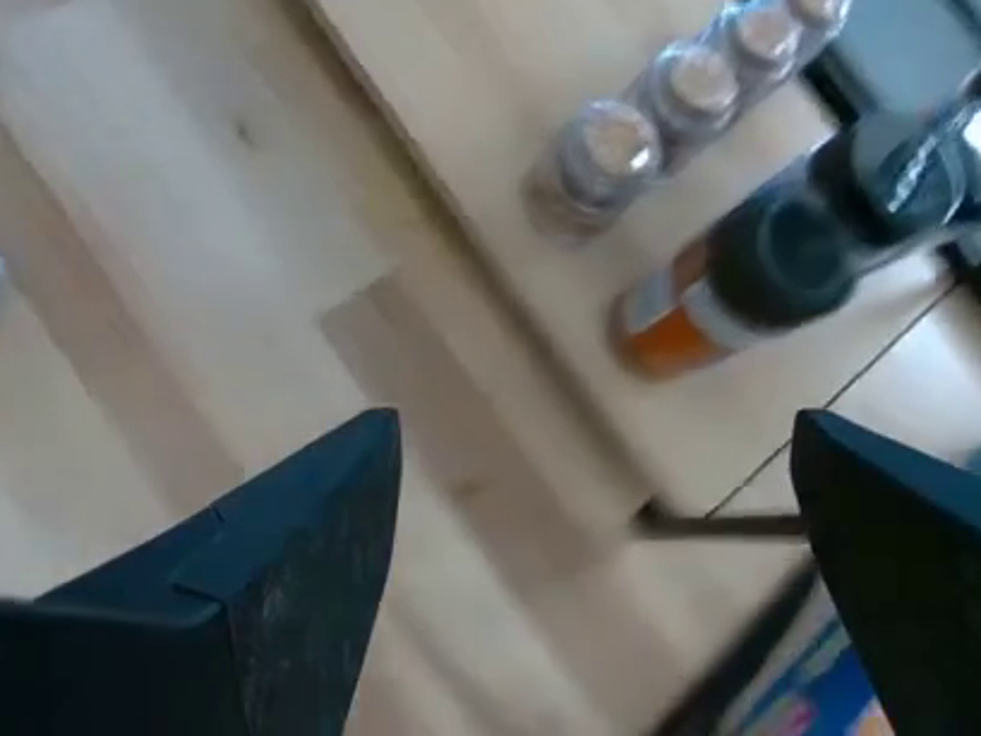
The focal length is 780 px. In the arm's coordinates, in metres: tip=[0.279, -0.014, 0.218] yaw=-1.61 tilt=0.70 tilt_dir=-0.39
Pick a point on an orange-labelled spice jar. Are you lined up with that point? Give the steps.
Orange-labelled spice jar: at (761, 276)
Going straight down, the gripper lands at: (398, 506)
Gap right in the image ≈ 0.086 m
Gap up in the image ≈ 0.061 m
Image right, in the arm's axes = (cos(yaw), sin(yaw)) = (cos(-1.61), sin(-1.61)) = (-0.039, -0.999)
Image up, in the arm's axes = (-sin(yaw), cos(yaw)) = (0.999, -0.039)
Move = gap right × image right + gap up × image up = 0.086 × (-0.039, -0.999) + 0.061 × (0.999, -0.039) = (0.058, -0.088) m
Goal = tip + move = (0.279, -0.014) + (0.058, -0.088) = (0.337, -0.102) m
Length of the move = √(0.058² + (-0.088)²) = 0.105 m
Lined up (within 0.02 m)? 0.105 ≥ 0.02, so no
